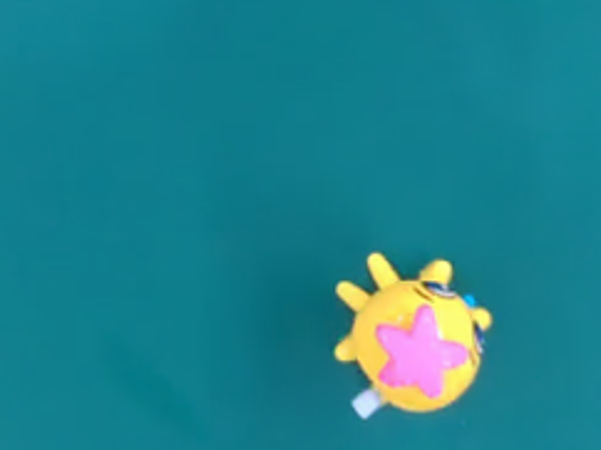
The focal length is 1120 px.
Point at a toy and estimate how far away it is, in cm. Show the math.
Location: (411, 341)
Endpoints: (346, 335), (480, 335)
Span in the image = 480 − 346 = 134 px
Actual span ≈ 5.0 cm
Depth = focal length × actual span ÷ span in the image = 1120 × 5.0 ÷ 134 = 41.8 cm
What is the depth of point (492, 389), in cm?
45.3
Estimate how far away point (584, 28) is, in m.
0.450
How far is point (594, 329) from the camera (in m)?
0.453
